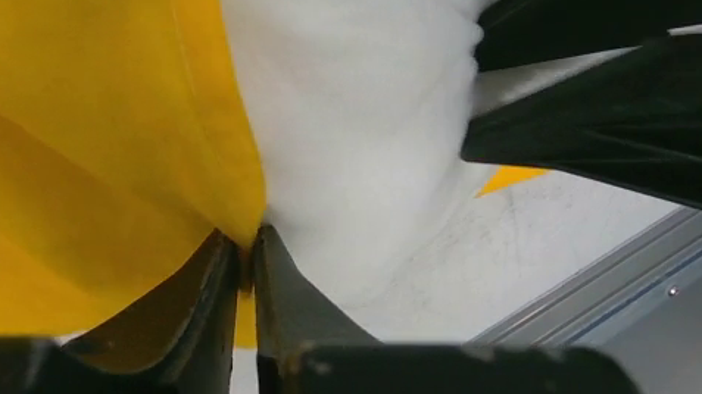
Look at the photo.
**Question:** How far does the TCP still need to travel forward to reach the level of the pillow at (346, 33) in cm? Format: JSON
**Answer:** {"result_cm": 2.8}

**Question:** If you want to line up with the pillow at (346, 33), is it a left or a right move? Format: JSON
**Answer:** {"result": "right"}

